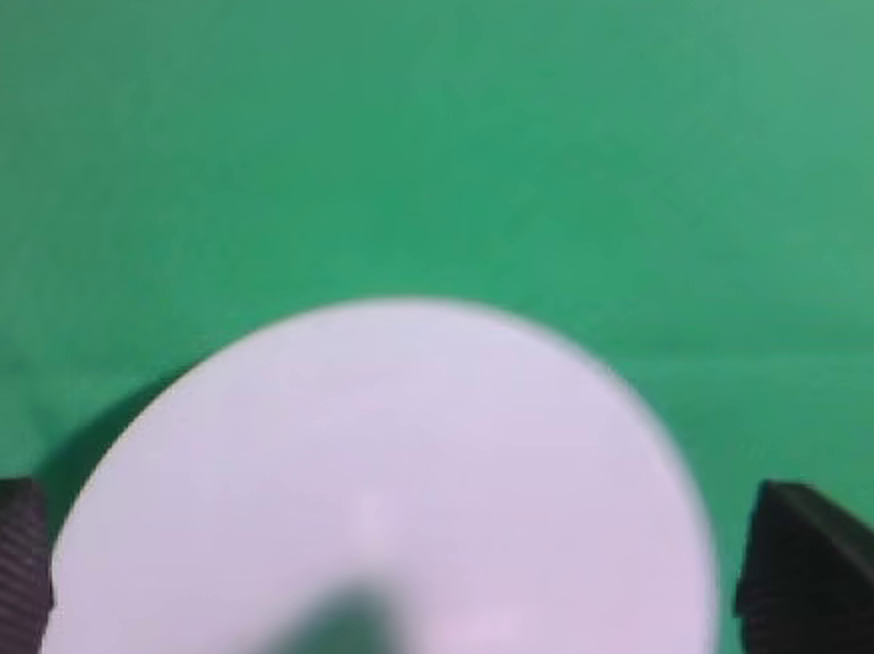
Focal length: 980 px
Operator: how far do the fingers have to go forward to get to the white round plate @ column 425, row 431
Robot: 63 millimeters
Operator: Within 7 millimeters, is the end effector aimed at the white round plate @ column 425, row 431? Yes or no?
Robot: no
